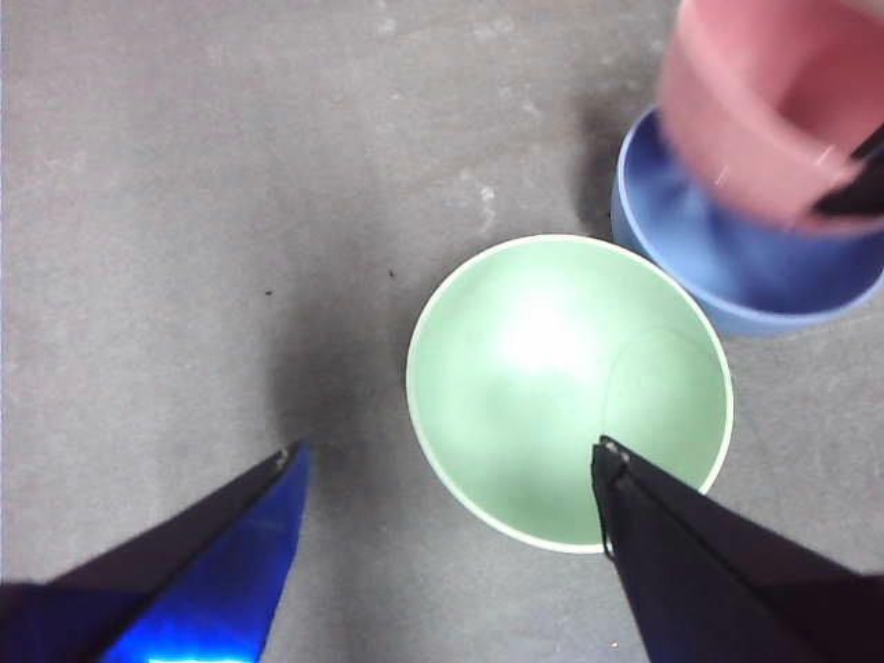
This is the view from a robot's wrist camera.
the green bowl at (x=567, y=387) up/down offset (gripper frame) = 83 mm down
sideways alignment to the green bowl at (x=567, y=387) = 65 mm right
